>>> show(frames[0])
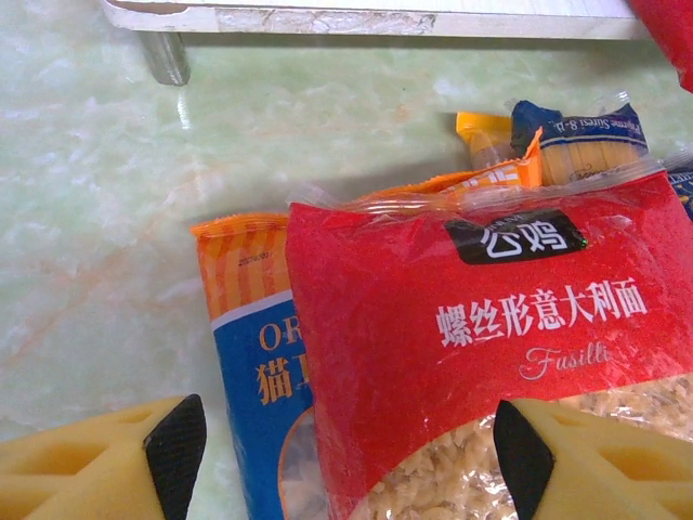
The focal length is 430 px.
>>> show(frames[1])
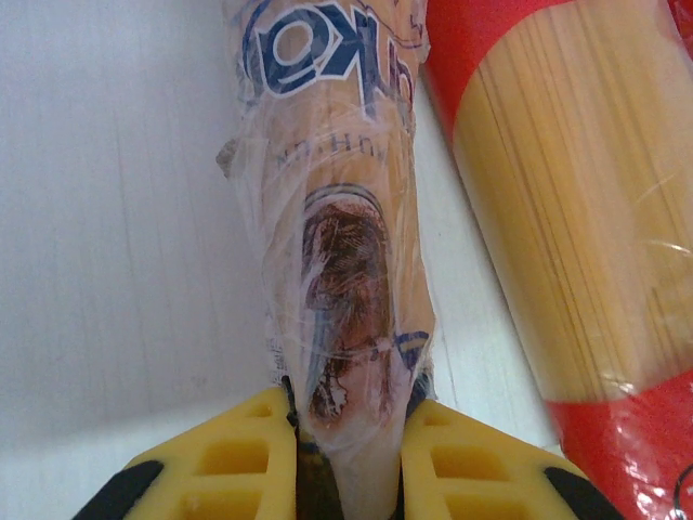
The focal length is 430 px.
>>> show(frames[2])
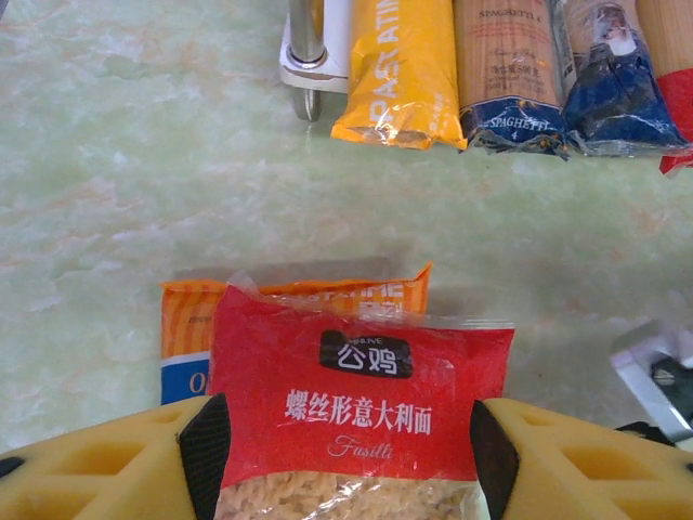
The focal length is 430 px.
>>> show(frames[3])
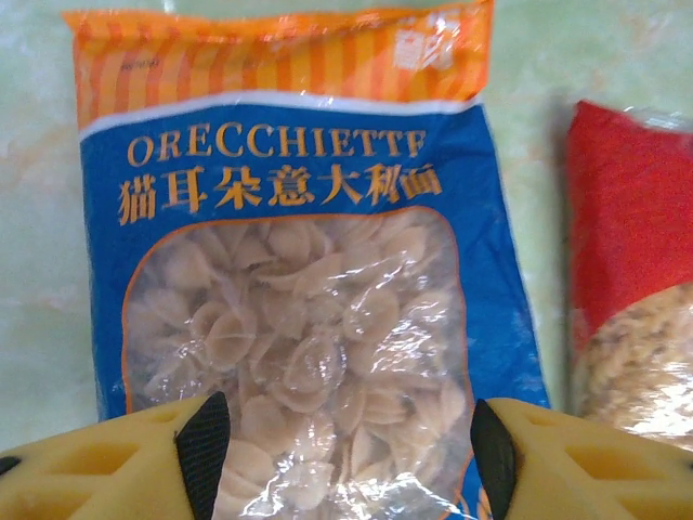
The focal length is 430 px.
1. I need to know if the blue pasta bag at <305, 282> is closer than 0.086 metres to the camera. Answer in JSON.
{"estimate": false}
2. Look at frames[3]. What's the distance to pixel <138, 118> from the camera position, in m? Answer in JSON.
{"estimate_m": 0.157}
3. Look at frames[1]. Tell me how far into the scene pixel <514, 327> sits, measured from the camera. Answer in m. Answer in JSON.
{"estimate_m": 0.141}
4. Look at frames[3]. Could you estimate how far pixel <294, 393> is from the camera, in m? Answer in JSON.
{"estimate_m": 0.147}
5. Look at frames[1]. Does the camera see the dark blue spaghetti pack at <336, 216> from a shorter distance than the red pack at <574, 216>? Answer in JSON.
{"estimate": true}
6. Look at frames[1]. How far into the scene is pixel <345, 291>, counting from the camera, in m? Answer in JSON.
{"estimate_m": 0.072}
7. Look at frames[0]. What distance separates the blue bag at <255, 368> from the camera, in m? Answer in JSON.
{"estimate_m": 0.173}
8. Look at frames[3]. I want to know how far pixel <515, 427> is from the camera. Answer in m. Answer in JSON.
{"estimate_m": 0.074}
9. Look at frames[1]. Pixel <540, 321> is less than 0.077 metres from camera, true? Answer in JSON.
{"estimate": false}
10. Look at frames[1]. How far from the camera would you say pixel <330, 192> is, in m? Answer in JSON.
{"estimate_m": 0.075}
